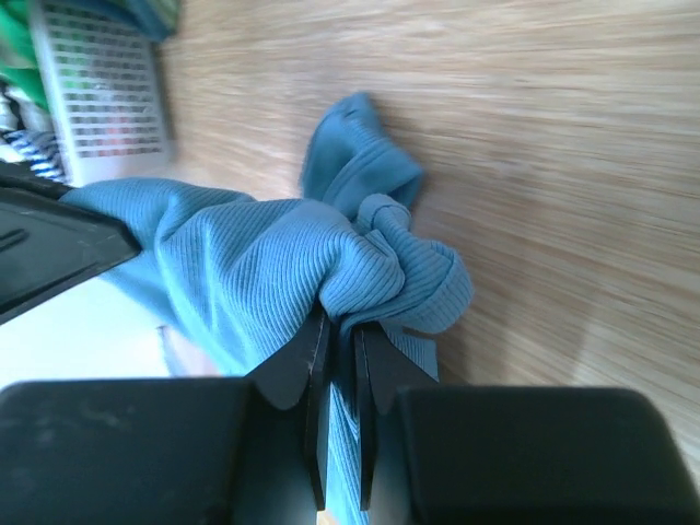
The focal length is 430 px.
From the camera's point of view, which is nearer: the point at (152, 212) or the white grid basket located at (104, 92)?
the point at (152, 212)
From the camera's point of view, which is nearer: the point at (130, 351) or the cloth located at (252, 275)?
the cloth located at (252, 275)
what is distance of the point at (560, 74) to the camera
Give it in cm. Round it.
12 centimetres
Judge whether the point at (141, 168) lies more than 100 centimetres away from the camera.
no
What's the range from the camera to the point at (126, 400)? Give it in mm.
34 millimetres
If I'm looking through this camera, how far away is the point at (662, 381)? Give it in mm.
117 millimetres
